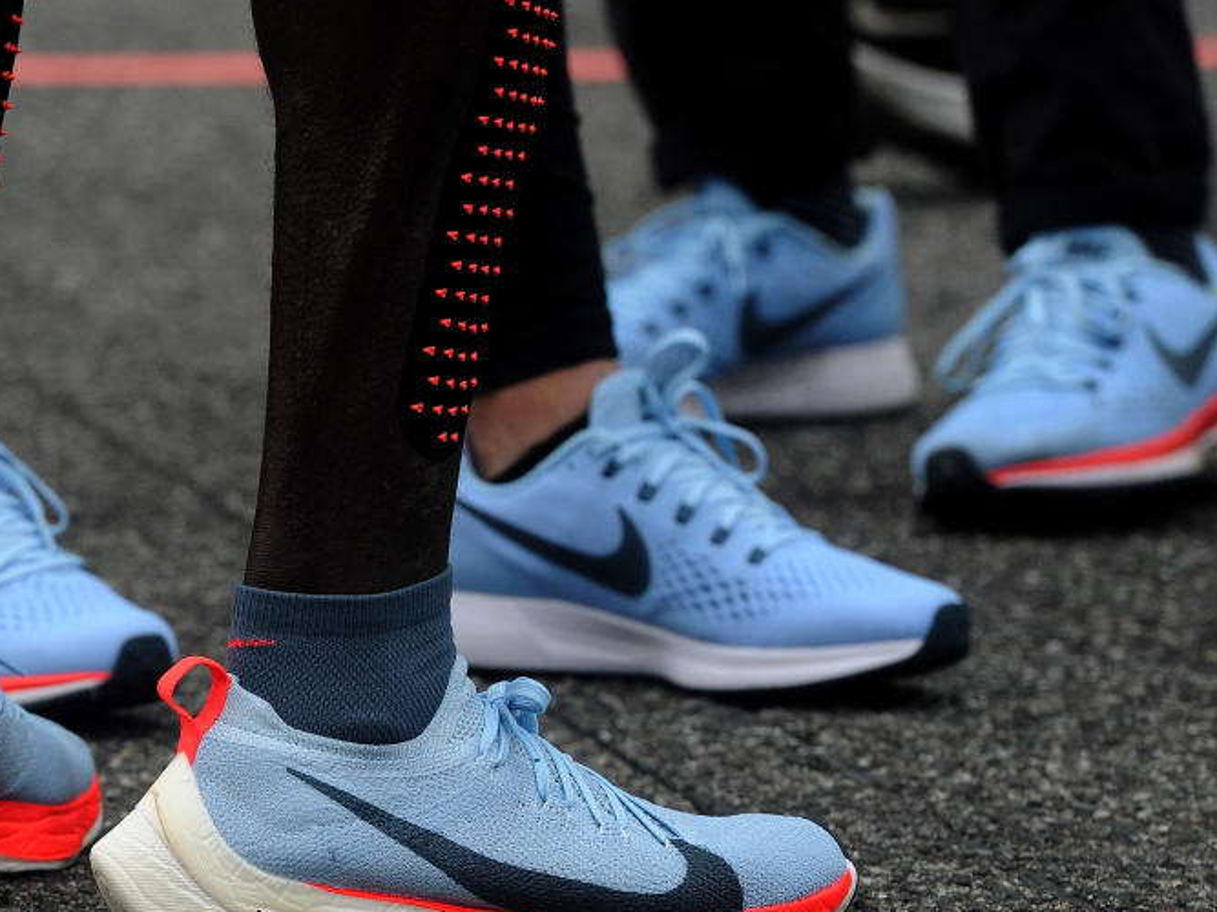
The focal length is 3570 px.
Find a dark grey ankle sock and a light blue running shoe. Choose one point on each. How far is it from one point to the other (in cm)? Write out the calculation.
Dark grey ankle sock: pixel (347, 657), depth ~ 135.1 cm
Light blue running shoe: pixel (447, 860), depth ~ 138.0 cm
Gap in the image plane ~ 8.8 cm
Depth gap = 138.0 - 135.1 = 2.9 cm
Distance = sqrt(gap in the image plane**2 + depth gap**2) = sqrt(8.8**2 + 2.9**2) = 9.3 cm
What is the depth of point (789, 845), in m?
1.443
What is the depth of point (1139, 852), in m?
1.580
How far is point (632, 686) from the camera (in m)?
1.836
